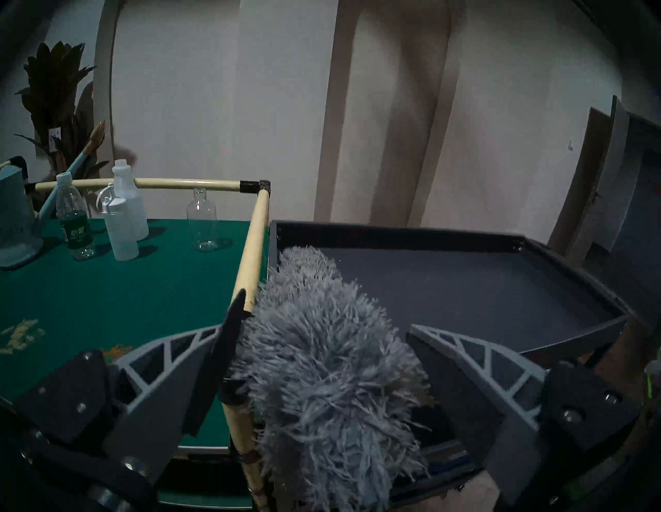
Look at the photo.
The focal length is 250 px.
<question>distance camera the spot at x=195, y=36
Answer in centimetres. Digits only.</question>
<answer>117.7</answer>
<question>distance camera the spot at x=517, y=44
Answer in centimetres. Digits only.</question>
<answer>132.8</answer>
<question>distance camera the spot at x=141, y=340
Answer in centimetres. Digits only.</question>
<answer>32.7</answer>
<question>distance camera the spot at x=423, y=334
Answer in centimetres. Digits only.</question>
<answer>9.4</answer>
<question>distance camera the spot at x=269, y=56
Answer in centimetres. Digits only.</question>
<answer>118.2</answer>
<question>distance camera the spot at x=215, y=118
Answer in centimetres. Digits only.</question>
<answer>141.8</answer>
